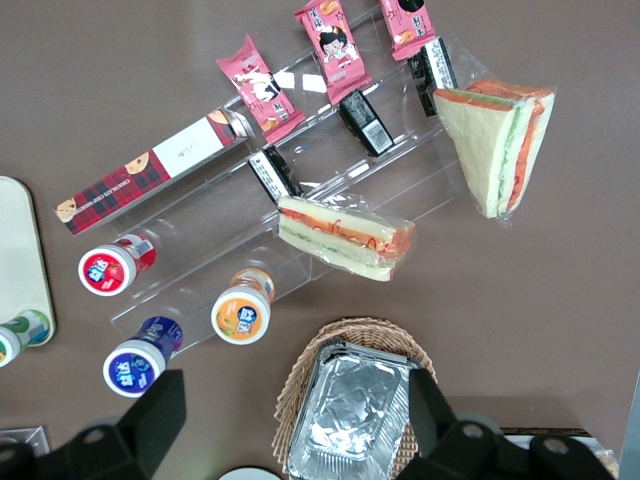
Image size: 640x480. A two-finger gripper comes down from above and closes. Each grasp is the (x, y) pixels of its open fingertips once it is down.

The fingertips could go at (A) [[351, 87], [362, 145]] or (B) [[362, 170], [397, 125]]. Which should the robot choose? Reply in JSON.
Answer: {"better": "B", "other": "finger_hits_object"}

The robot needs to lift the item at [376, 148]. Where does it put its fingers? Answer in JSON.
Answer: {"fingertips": [[344, 140], [382, 112]]}

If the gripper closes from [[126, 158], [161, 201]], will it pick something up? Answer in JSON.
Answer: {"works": true}

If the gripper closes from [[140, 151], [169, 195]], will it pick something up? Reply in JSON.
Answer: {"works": true}

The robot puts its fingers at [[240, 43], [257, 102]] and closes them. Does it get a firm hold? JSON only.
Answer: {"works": false, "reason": "finger_hits_object"}

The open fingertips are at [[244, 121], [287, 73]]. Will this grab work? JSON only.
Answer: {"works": false, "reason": "blocked"}

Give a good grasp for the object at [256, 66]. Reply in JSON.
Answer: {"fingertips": [[233, 95], [271, 59]]}

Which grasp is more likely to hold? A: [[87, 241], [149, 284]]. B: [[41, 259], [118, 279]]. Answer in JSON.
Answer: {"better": "A", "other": "finger_hits_object"}

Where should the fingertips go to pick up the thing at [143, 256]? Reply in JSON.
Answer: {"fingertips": [[98, 237], [135, 293]]}

